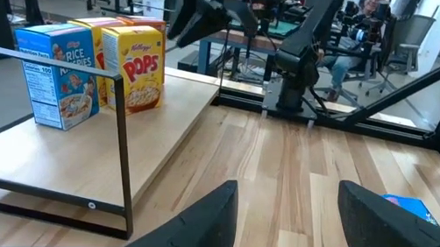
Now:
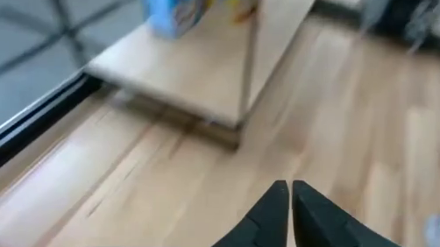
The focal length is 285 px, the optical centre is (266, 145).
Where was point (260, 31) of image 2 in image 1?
[161, 119]
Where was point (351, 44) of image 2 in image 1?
[253, 126]
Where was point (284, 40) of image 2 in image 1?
[184, 125]
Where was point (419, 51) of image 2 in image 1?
[314, 127]
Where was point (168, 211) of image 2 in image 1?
out of view
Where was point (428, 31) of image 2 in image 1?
[317, 110]
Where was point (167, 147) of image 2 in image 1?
[42, 244]
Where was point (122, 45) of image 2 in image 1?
out of view
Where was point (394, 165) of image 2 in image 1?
[300, 228]
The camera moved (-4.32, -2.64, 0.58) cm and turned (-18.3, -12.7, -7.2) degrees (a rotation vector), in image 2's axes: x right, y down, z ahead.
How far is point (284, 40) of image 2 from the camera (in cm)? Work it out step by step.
Same point in image 1: (184, 125)
Lens distortion: small
Corrected for the turn = (184, 125) rotated by (18.3, 12.7, 7.2) degrees = (255, 24)
Shift in x = 255 - 284 = -29 px
Pixels from centre = 255 - 266 = -11 px
Depth = (focal length * move right - pixels from centre * move ahead) / shift = (285 * (-4.32) - (-11) * 0.58) / (-29) = (-1231.2 - (-6.38)) / (-29) = -1224.82 / (-29) = 42.2 cm
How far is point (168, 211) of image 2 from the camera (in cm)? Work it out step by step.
Same point in image 1: out of view, so can't triangulate
Depth by eye ≈ 27.3 cm
